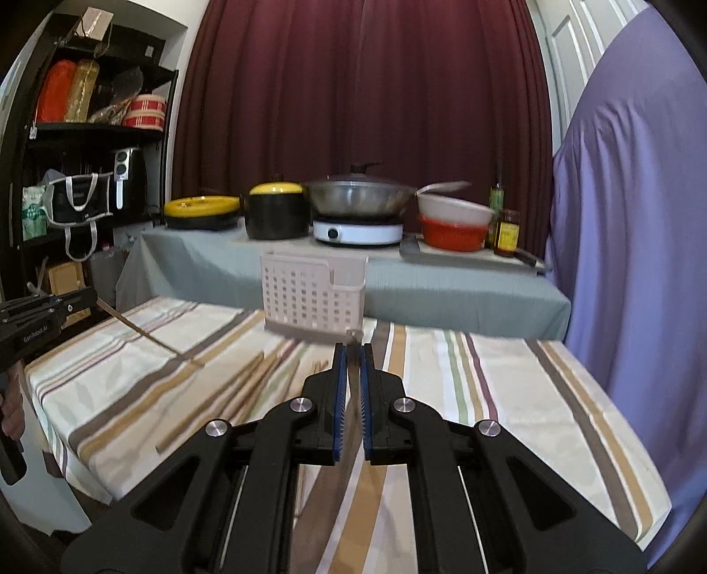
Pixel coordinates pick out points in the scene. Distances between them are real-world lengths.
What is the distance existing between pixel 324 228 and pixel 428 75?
829 millimetres

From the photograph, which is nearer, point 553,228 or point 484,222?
point 484,222

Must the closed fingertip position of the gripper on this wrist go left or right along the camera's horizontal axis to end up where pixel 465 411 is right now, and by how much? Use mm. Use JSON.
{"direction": "right", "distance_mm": 143}

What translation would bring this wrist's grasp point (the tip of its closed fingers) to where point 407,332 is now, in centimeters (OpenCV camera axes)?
(10.2, 5.5, 38.9)

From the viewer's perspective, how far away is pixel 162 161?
952mm

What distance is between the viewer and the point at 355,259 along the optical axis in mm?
471

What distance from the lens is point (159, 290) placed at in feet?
2.433

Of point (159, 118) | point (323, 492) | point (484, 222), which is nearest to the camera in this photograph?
point (323, 492)

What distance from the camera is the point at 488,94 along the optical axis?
809 millimetres

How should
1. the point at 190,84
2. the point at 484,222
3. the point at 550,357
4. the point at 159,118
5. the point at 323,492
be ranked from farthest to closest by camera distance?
the point at 190,84, the point at 159,118, the point at 484,222, the point at 550,357, the point at 323,492

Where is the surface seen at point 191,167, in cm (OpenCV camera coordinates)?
(-81.5, -59.4, 109.8)

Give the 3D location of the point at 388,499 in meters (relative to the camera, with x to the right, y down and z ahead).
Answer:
(0.031, 0.193, 0.189)

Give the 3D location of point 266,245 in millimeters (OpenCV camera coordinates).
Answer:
(-247, -112, 737)

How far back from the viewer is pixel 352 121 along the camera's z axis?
96.0 cm

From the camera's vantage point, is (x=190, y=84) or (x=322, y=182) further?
(x=190, y=84)

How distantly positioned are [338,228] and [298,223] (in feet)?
0.685

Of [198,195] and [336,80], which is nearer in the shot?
[336,80]

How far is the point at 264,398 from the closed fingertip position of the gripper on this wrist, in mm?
246

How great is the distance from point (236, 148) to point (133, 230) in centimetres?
61.7

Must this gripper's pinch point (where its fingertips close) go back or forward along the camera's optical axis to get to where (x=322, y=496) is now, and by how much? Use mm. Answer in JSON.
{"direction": "forward", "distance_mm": 62}

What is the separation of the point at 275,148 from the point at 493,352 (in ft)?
3.803

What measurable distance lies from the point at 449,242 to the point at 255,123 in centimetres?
100.8

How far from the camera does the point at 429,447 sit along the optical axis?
0.055m

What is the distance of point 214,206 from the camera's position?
79.4 cm

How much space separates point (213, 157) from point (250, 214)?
0.663 meters

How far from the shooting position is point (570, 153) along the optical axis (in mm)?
605

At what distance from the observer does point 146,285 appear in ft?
2.437
